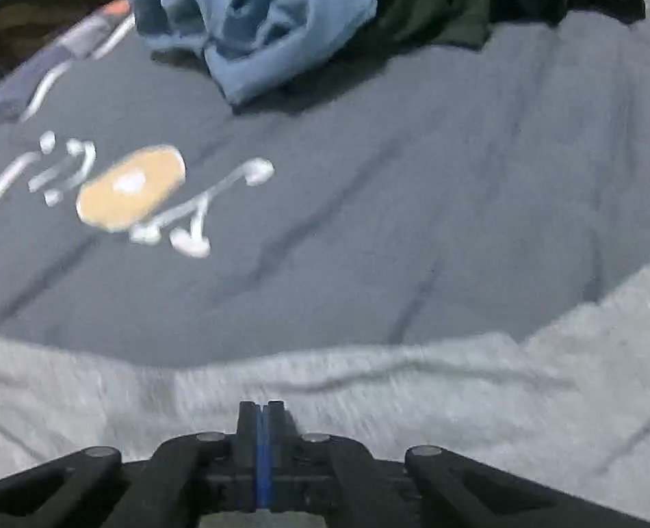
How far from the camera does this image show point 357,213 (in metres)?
0.219

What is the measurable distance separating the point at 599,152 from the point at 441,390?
0.159 metres

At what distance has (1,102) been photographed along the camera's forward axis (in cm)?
35.9

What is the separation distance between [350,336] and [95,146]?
0.690ft

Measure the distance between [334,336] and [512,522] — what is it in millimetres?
124

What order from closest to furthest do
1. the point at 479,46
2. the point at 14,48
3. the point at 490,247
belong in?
the point at 490,247 → the point at 479,46 → the point at 14,48

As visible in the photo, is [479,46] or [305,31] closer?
[305,31]

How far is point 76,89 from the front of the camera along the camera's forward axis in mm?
344

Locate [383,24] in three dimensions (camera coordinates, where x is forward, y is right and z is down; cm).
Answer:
(27.6, 3.7, -14.1)

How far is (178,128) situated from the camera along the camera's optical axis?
282 mm

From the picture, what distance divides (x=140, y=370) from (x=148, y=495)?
97 millimetres

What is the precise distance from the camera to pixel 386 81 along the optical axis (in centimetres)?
27.7

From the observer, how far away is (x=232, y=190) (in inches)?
9.42

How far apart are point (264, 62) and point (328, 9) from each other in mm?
44

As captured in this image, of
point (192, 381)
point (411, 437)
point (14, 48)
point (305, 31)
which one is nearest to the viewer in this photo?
point (411, 437)

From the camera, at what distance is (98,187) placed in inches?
10.31

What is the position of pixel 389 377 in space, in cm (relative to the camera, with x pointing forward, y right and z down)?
(15.1, 2.0, 3.4)

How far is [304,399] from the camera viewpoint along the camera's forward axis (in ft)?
0.496

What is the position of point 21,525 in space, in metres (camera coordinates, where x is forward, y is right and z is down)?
(0.054, -0.041, 0.036)

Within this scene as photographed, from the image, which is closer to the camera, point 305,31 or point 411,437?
point 411,437

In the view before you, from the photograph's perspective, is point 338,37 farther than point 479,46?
No

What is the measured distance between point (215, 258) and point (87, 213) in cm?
9.1

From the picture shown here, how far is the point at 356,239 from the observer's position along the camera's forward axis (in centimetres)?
21.0
